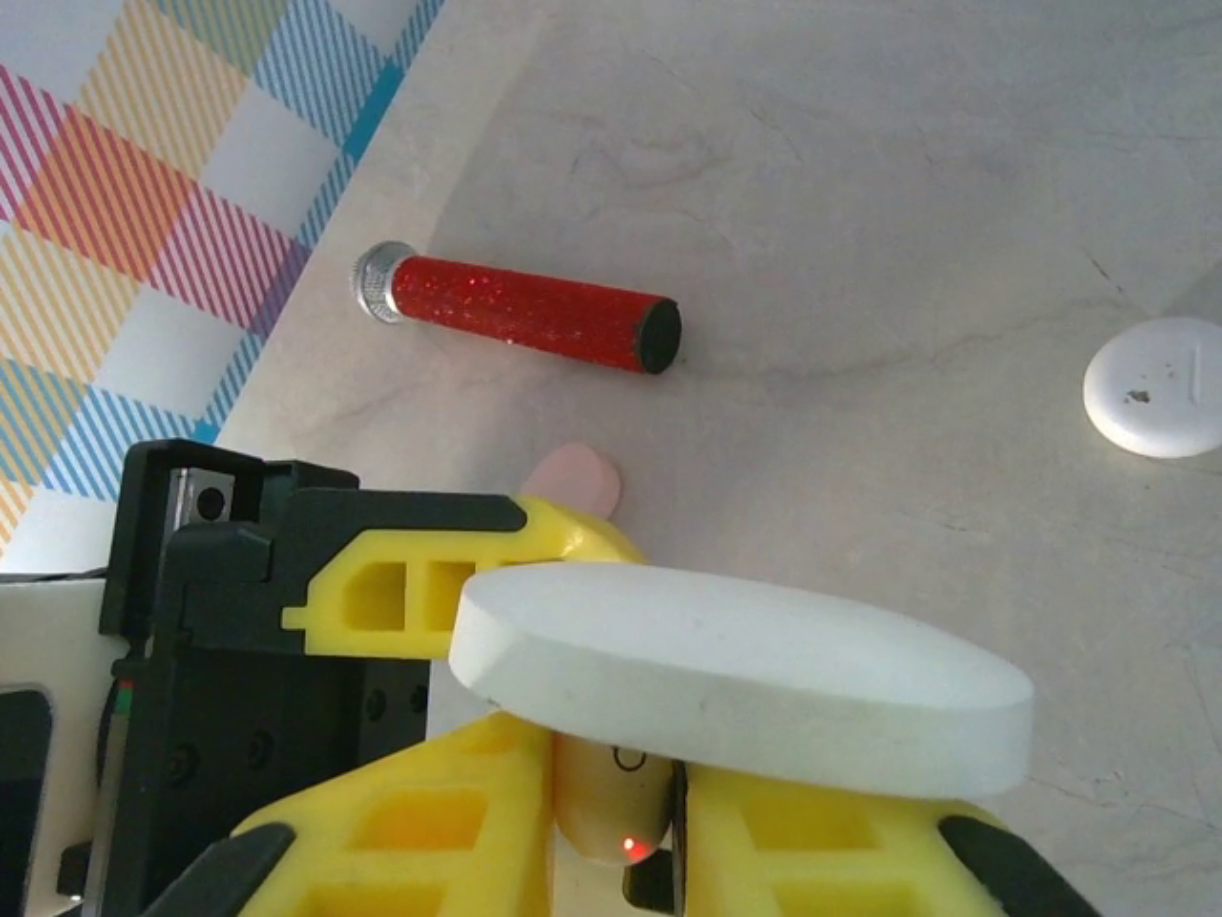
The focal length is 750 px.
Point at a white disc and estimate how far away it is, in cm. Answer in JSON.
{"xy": [1159, 386], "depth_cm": 25.2}
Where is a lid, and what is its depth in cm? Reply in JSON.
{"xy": [745, 679], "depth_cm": 6.1}
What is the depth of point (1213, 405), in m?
0.244
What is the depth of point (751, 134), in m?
0.397
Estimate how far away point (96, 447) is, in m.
0.584
